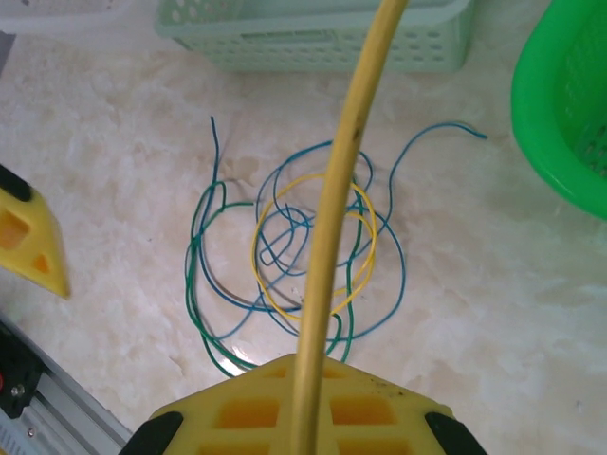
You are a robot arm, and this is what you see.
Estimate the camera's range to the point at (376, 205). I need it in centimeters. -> ~29.4 cm
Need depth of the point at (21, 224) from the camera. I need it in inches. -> ~4.8 in
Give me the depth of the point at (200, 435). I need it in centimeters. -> ~5.8 cm
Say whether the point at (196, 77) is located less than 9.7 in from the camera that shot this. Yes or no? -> No
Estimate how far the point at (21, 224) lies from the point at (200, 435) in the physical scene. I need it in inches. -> ~4.2 in
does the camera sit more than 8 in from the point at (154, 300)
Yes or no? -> Yes
